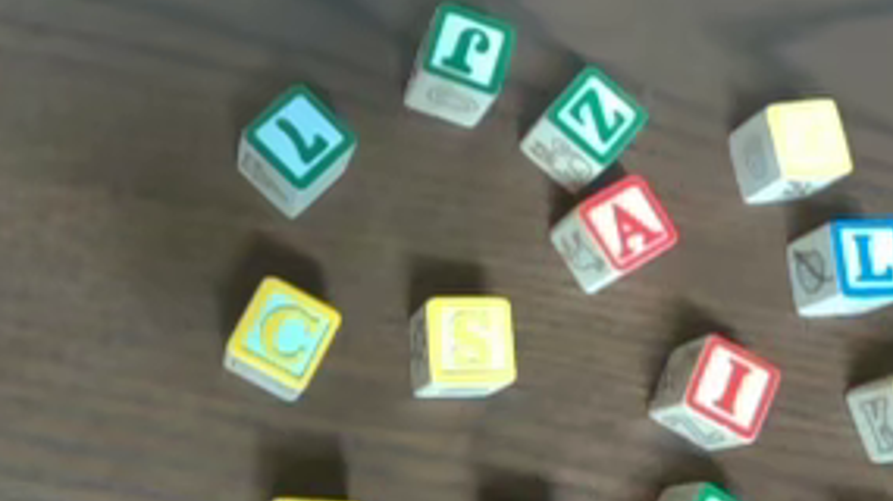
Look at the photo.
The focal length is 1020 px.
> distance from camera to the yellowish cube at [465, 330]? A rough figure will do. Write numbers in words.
Fourteen inches.
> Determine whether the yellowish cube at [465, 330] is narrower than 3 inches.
Yep.
